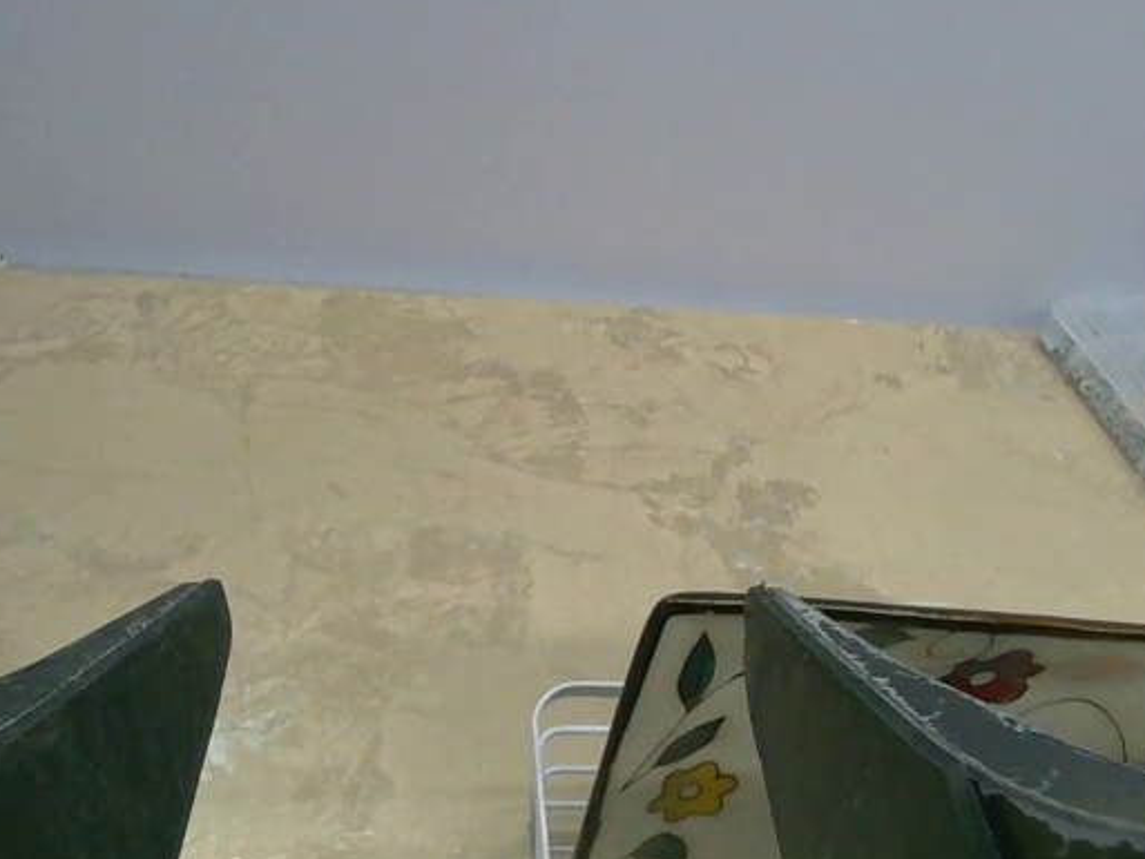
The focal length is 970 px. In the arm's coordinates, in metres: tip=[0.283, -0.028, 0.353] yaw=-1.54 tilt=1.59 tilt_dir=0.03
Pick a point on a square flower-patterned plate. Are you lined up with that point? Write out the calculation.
Square flower-patterned plate: at (1112, 686)
Going straight down, the gripper lands: below the picture
Error right in the picture ≈ 0.244 m
Error up in the picture ≈ 0.088 m
Picture right, in the arm's axes = (cos(yaw), sin(yaw)) = (cos(-1.54), sin(-1.54)) = (0.031, -1.000)
Picture up, in the arm's axes = (-sin(yaw), cos(yaw)) = (1.000, 0.031)
Move = error right × picture right + error up × picture up = 0.244 × (0.031, -1.000) + 0.088 × (1.000, 0.031) = (0.096, -0.241) m
New position = tip + move = (0.283, -0.028) + (0.096, -0.241) = (0.379, -0.269) m
Distance to move = √(0.096² + (-0.241)²) = 0.259 m
Lined up (within 0.02 m)? 0.259 ≥ 0.02, so no
